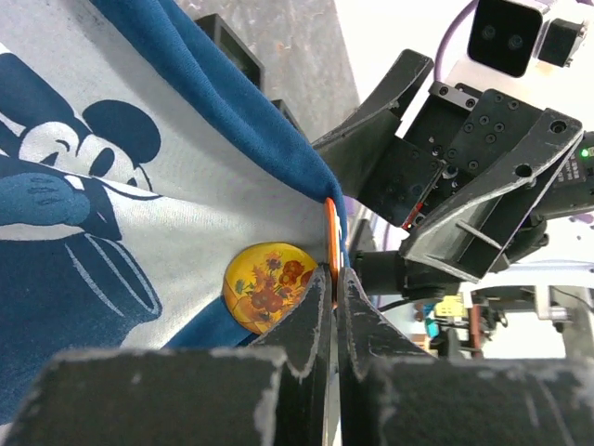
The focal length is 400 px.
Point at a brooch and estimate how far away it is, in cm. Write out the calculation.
Pixel: (265, 283)
Opposite edges: (231, 315), (298, 248)
Size in the image = sqrt((298 - 231)^2 + (315 - 248)^2) = 95 px
Real size ≈ 4.1 cm
Depth = focal length * real size / size in the image = 400 * 4.1 / 95 = 17.3 cm
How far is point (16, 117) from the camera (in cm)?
16.7
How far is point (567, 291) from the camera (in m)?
0.963
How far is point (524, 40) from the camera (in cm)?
23.5
